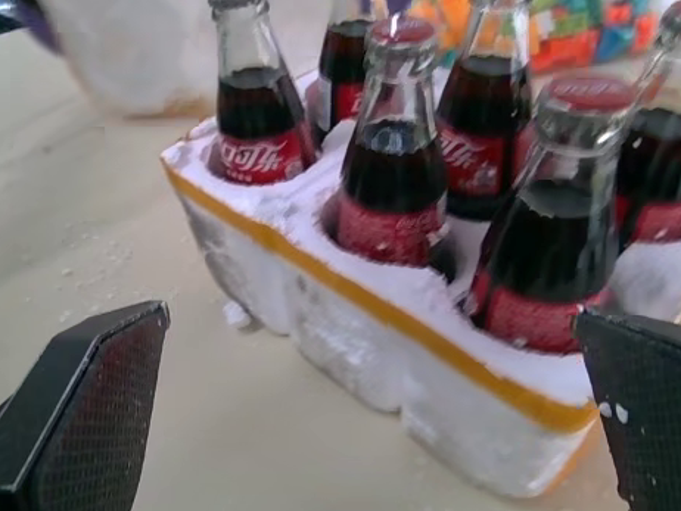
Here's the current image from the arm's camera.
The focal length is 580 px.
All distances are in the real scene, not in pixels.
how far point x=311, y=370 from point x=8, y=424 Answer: Around 27.6 cm
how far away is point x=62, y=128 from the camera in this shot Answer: Around 55.8 cm
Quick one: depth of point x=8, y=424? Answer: Around 6.0 cm
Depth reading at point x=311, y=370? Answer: Around 33.1 cm
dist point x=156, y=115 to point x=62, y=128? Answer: Around 11.2 cm
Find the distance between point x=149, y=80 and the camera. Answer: Around 50.0 cm
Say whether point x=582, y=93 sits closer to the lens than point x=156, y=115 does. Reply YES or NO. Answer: YES
